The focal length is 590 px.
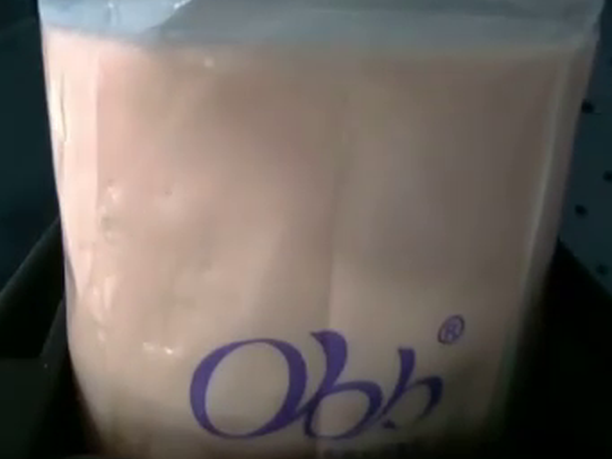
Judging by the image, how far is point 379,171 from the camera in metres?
0.06

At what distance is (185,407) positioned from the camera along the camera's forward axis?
72 mm

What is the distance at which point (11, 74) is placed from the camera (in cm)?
48.7

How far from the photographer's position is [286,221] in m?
0.06

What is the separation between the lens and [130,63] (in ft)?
0.19

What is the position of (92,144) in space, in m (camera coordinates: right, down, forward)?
(-0.024, -0.009, 0.063)

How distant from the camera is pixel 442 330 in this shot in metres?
0.07

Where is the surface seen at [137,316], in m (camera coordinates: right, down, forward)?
(-0.020, 0.010, 0.069)

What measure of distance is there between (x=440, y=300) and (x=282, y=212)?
0.02m

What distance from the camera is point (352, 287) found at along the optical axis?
68mm

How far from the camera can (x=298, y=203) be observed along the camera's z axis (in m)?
0.06

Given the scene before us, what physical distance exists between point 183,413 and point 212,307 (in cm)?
1.5

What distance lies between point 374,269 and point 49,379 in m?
0.04

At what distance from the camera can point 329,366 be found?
72 millimetres

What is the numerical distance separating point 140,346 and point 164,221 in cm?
1.7

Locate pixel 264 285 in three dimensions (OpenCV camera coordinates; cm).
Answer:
(-0.5, 0.6, 6.6)

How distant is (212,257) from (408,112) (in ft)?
0.09

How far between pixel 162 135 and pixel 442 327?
0.04 m
